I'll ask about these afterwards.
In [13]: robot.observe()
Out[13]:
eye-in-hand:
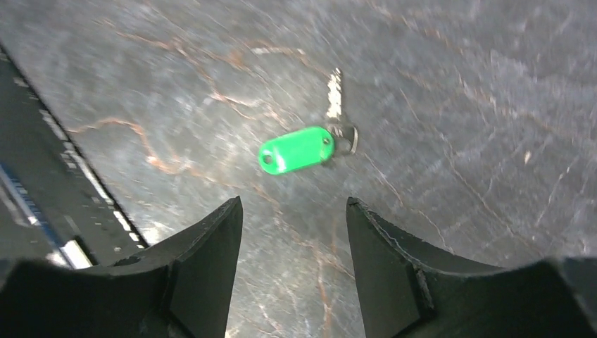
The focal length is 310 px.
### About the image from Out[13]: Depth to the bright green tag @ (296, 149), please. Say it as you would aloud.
nineteen centimetres

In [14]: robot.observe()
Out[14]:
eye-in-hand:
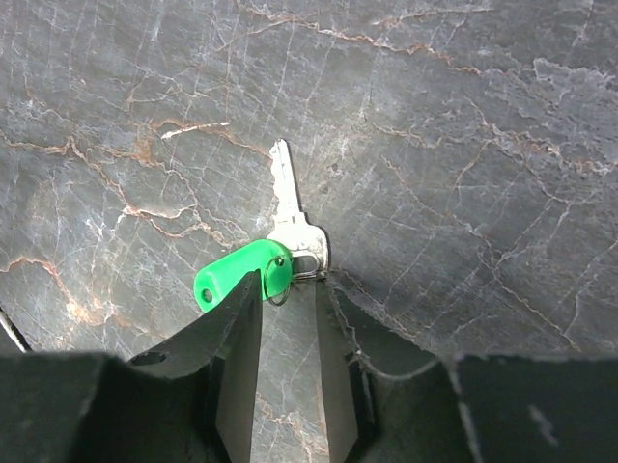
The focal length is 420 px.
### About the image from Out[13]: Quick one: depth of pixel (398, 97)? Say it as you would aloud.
eighteen centimetres

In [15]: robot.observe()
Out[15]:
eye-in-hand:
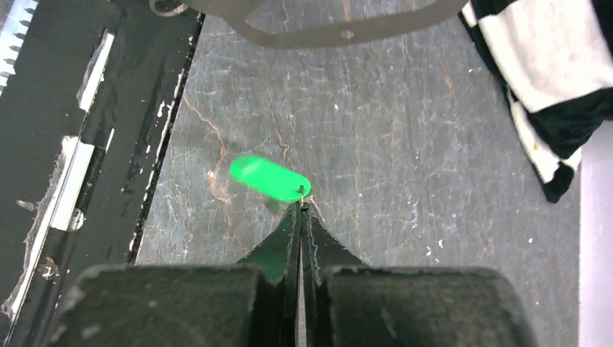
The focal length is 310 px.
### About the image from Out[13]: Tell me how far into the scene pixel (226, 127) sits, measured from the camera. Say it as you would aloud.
twenty centimetres

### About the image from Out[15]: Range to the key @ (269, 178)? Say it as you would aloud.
sixteen centimetres

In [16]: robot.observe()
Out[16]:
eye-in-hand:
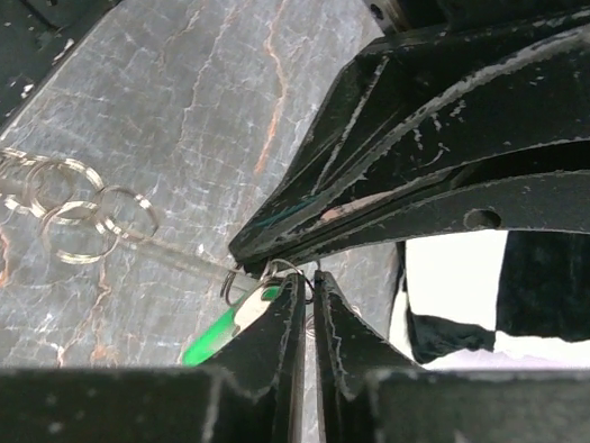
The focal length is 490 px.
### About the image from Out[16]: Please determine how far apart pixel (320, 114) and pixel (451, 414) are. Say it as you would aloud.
fourteen centimetres

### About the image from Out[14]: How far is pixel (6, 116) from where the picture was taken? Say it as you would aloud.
twenty-one centimetres

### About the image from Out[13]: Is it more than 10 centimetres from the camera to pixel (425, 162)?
yes

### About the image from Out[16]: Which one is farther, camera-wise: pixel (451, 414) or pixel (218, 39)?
pixel (218, 39)

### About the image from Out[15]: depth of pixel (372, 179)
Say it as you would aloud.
thirty-seven centimetres

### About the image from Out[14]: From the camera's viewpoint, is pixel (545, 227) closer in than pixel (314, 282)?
yes

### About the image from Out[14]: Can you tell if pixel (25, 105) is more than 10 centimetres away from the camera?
yes

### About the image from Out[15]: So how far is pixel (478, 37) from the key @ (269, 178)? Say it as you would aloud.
forty-eight centimetres

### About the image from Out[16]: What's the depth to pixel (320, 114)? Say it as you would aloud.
sixteen centimetres

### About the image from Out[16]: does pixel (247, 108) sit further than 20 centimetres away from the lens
yes

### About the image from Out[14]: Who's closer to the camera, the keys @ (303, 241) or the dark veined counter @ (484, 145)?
the dark veined counter

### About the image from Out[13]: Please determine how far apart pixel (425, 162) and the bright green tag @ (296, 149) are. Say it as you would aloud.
eight centimetres

